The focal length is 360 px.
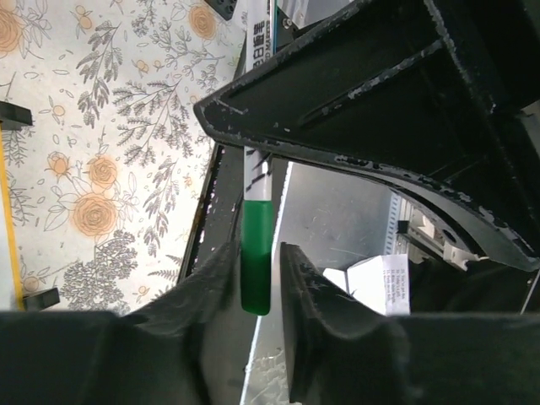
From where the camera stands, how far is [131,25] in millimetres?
367

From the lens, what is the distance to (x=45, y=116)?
1.016ft

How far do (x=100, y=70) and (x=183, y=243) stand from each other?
19.5cm

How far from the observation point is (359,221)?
691 millimetres

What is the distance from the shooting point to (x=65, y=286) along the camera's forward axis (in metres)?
0.318

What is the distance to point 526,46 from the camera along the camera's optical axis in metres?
0.100

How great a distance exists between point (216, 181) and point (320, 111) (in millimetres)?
333

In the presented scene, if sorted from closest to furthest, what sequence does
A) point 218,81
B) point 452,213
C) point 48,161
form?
point 452,213 < point 48,161 < point 218,81

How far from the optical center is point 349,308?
0.081m

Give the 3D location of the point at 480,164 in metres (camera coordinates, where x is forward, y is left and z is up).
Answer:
(0.114, -0.066, 0.012)

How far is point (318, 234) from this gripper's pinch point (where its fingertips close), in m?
0.452

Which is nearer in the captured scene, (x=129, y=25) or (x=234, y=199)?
(x=129, y=25)

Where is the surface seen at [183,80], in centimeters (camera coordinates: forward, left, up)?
(41.2, 9.9, 13.9)

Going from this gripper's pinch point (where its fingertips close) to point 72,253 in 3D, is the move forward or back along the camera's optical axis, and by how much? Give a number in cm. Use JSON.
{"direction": "forward", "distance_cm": 17.4}

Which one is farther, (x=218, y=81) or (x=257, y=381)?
(x=257, y=381)

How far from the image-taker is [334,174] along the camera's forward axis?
0.631 metres

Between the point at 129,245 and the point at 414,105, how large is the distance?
31.7 centimetres

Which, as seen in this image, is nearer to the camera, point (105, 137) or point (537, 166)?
point (537, 166)

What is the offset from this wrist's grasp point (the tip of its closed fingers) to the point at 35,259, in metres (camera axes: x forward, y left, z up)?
(0.153, 0.194, -0.028)

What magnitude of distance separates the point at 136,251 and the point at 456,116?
12.96 inches

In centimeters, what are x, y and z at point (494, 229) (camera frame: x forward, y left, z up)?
(11.3, -7.0, -0.8)

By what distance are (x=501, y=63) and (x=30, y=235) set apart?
0.338m

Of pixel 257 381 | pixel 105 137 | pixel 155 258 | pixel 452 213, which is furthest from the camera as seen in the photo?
pixel 257 381

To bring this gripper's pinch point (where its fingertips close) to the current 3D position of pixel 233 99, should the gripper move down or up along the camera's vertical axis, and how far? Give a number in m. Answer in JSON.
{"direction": "up", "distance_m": 0.055}

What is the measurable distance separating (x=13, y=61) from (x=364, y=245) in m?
0.602

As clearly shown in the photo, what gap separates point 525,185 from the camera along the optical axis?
0.109 m

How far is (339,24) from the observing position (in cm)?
11.3
